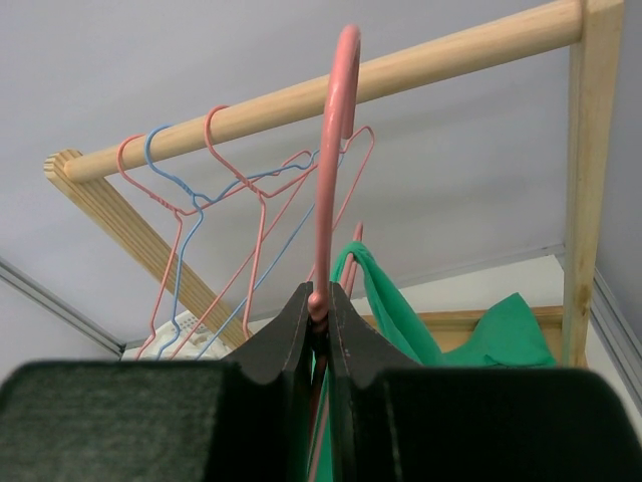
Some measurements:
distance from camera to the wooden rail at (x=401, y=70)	279 mm
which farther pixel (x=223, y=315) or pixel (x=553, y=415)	pixel (x=223, y=315)
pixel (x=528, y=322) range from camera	652 mm
